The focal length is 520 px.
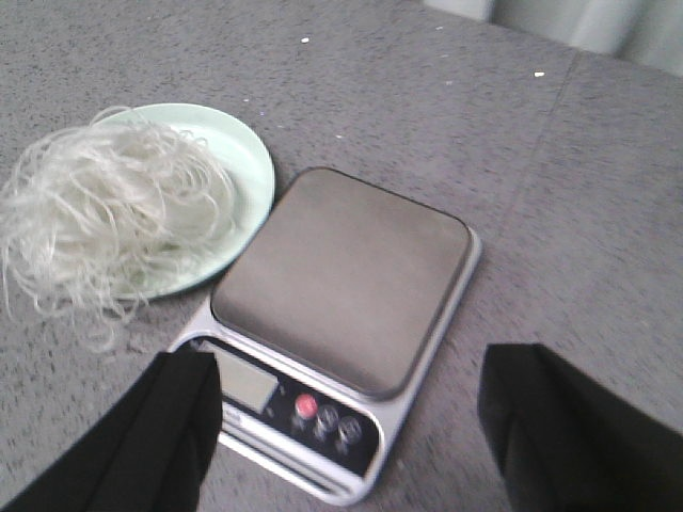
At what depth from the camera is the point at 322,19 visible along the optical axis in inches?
21.72

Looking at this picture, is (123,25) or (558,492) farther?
(123,25)

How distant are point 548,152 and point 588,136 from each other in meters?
0.043

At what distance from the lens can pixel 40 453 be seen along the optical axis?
325mm

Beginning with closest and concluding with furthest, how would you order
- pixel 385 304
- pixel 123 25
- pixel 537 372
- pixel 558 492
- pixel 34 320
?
pixel 558 492, pixel 537 372, pixel 385 304, pixel 34 320, pixel 123 25

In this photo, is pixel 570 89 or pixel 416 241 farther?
pixel 570 89

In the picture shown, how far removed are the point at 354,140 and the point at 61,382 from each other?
11.47 inches

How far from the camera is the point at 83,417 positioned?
33.7 centimetres

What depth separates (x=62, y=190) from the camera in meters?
0.346

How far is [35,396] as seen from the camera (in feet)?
1.129

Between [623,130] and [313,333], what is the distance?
13.35 inches

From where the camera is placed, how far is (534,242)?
16.00 inches

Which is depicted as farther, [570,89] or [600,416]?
[570,89]

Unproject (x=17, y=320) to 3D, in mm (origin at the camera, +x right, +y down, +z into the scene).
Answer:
(-226, 54, 373)

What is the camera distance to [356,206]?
379mm

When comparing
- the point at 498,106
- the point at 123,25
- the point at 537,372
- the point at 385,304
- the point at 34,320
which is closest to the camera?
the point at 537,372

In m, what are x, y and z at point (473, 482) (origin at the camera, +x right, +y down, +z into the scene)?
(0.081, 0.144, 0.318)

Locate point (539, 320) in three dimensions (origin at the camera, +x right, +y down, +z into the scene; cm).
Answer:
(14.2, 5.4, 37.3)

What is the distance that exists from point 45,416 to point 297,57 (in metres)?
0.377

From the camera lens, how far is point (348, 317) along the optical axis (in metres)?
0.336

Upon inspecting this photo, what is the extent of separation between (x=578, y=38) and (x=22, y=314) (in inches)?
21.84

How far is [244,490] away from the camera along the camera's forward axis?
318mm

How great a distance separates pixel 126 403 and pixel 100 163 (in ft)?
0.969
